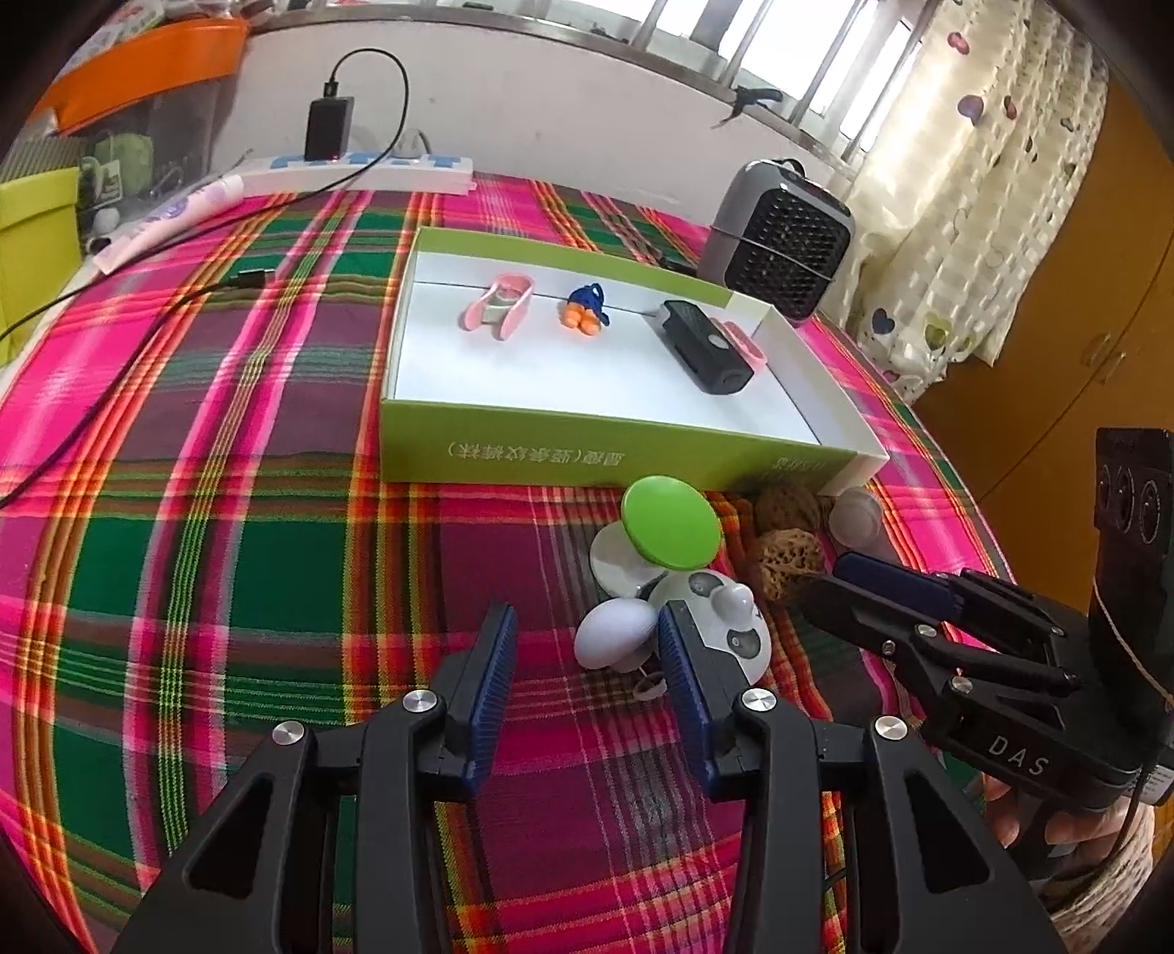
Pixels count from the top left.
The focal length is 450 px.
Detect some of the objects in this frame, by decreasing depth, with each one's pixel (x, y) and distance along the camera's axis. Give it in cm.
white power strip: [427, 173]; 31.3 cm
gray portable heater: [777, 238]; 28.2 cm
pink plastic clip: [753, 357]; 25.2 cm
blue orange toy: [582, 310]; 22.8 cm
black plastic device: [715, 364]; 22.3 cm
pink plastic clip: [504, 304]; 20.7 cm
green white cardboard box: [550, 403]; 19.1 cm
green round lid: [669, 522]; 13.2 cm
white panda toy: [724, 610]; 12.8 cm

